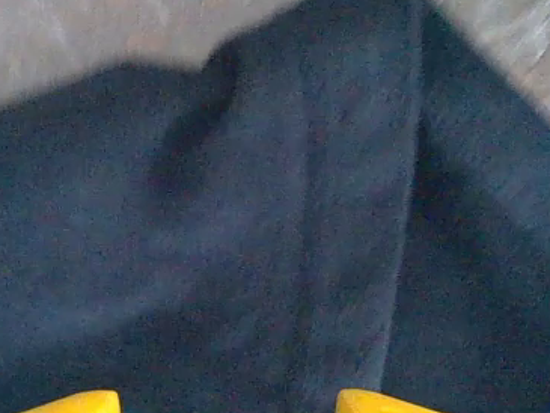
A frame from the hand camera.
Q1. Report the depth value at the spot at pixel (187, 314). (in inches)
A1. 5.9

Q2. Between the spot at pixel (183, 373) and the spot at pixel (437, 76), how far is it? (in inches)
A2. 3.8

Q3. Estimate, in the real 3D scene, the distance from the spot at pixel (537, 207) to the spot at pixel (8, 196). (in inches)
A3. 5.2

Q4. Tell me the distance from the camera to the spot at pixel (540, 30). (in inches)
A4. 5.6

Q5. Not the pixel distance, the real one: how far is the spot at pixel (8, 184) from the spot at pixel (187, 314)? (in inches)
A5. 2.3

